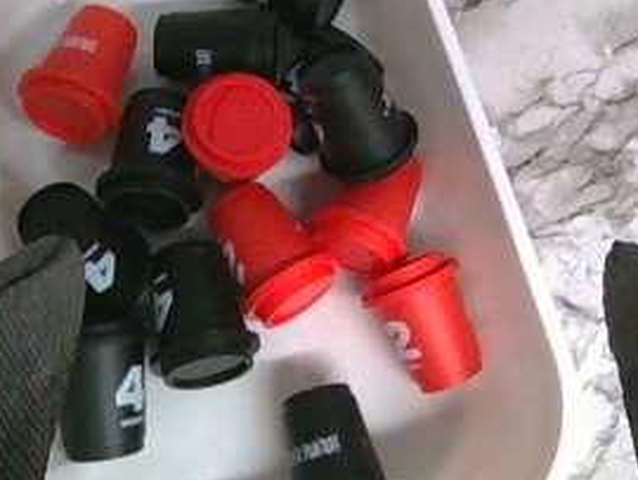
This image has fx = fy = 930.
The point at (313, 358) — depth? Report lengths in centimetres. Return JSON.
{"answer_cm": 33.5}

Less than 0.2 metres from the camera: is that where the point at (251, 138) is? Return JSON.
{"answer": false}

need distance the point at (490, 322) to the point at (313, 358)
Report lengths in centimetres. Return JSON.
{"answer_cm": 6.5}

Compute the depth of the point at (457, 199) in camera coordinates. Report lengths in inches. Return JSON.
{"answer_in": 12.5}

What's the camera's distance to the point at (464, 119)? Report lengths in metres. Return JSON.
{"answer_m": 0.299}

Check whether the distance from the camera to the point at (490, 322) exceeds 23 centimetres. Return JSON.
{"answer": true}

